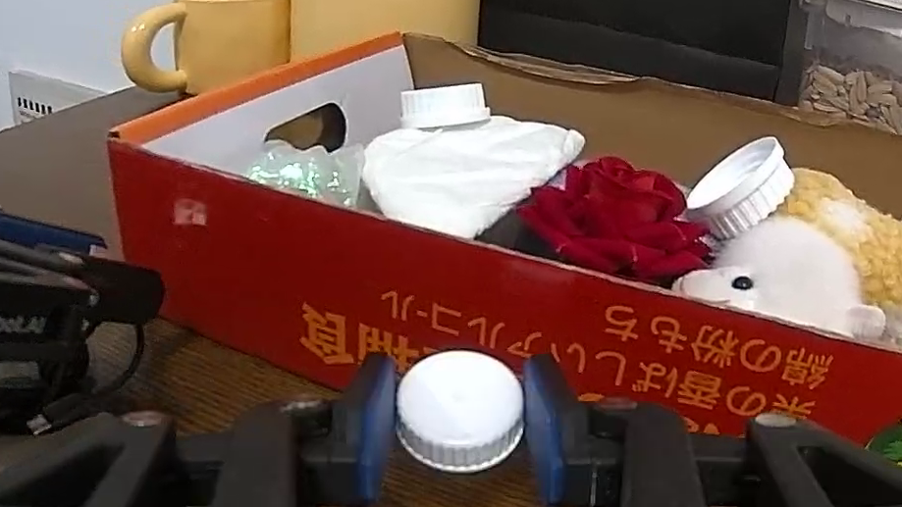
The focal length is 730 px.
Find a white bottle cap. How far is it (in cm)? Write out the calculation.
Location: (460, 104)
Edges: (401, 111), (486, 102)
Size in the image = √((486 - 401)² + (111 - 102)²) = 85 px
Real size ≈ 3.8 cm
Distance = focal length · real size / size in the image = 730 · 3.8 / 85 = 32.6 cm
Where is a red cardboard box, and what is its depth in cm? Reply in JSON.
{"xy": [308, 285], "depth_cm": 21.8}
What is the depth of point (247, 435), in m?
0.09
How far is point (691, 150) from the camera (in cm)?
38.3
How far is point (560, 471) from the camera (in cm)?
9.5
